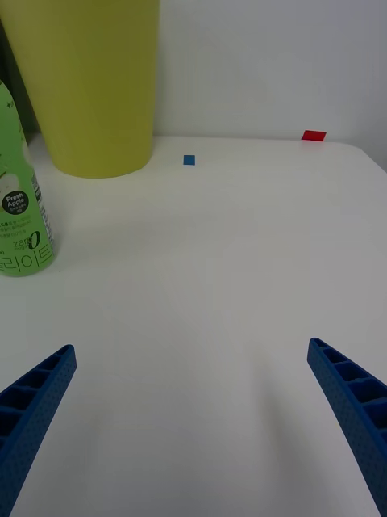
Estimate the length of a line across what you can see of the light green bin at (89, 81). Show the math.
Physical size ≈ 16.6 cm
Opposite edges: (26, 89), (155, 89)
Size in pixels = 155 - 26 = 129 px
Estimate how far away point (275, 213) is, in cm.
41.6
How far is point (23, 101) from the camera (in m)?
0.52
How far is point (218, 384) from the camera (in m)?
0.23
